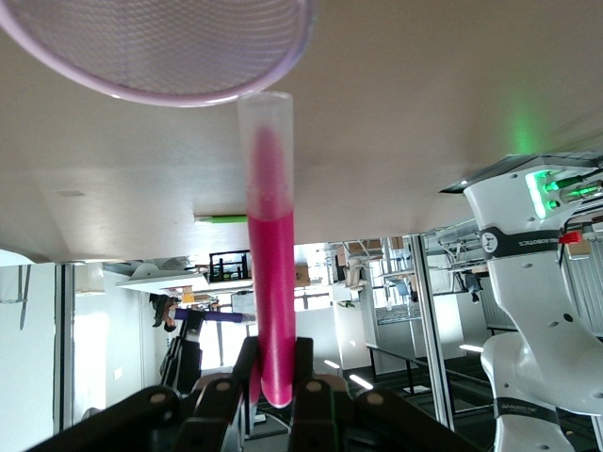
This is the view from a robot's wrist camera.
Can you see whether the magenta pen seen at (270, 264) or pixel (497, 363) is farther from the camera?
Pixel (497, 363)
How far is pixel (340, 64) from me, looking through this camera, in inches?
Approx. 11.3in
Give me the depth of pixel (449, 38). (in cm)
Approx. 26.9cm
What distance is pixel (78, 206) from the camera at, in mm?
Approx. 564mm
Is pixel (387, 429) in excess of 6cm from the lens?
Yes
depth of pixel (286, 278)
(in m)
Approx. 0.130m
